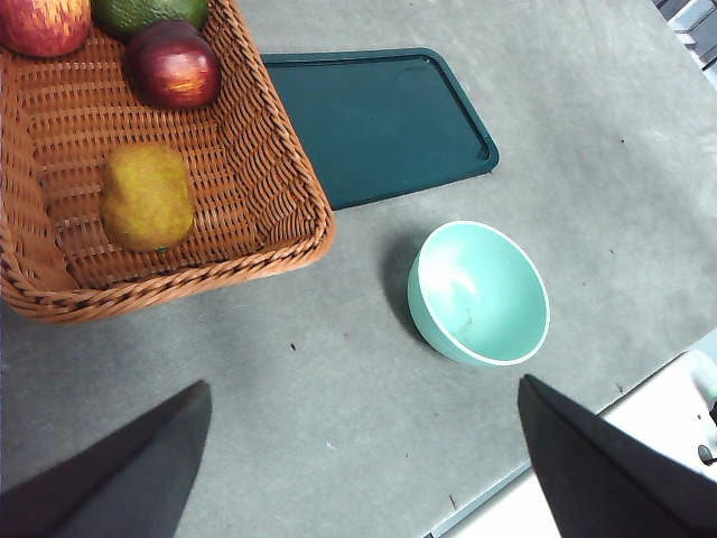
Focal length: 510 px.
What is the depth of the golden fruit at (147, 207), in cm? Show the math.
Physical size ≈ 7.0 cm
Edges: (147, 142), (147, 250)
Apparent size = 250 − 142 = 108 px
Distance = focal length × physical size ÷ apparent size = 510 × 7.0 ÷ 108 = 33.1 cm
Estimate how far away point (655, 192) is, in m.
0.662
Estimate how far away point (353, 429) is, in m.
0.359
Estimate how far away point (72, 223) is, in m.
0.328
